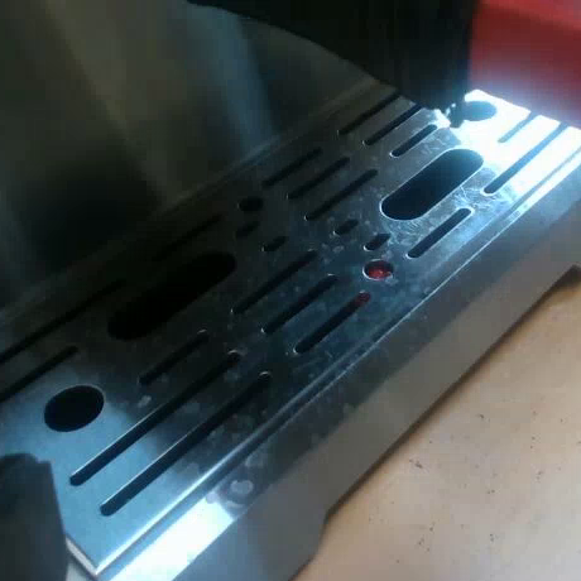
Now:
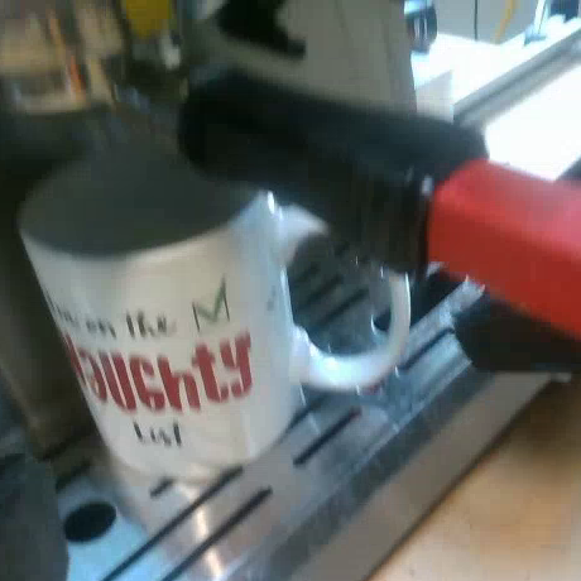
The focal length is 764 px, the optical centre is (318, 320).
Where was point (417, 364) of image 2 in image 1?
[429, 251]
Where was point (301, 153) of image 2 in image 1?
out of view
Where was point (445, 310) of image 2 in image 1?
[461, 192]
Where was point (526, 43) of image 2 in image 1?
out of view
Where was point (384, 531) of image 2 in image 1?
[391, 422]
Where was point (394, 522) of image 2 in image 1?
[402, 413]
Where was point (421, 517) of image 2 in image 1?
[429, 409]
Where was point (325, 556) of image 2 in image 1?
[329, 446]
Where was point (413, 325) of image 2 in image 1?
[426, 208]
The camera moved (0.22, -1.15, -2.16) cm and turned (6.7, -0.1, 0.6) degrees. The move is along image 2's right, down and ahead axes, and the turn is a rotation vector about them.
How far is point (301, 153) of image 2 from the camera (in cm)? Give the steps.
Match in image 1: out of view, so can't triangulate
Depth by eye: about 15.8 cm
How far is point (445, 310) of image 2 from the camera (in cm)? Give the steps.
Match in image 1: (461, 192)
Lens distortion: small
Without the rotation = (461, 192) rotated by (-6.7, 0.1, -0.6) degrees = (460, 281)
Parallax in y = 281 - 310 = -29 px
Pixels from centre = 281 - 320 = -39 px
Depth = (focal length * move down - pixels from centre * move ahead) / parallax = (764 * (-1.15) - (-39) * (-2.16)) / (-29) = (-878.6 - 84.24) / (-29) = -962.84 / (-29) = 33.2 cm
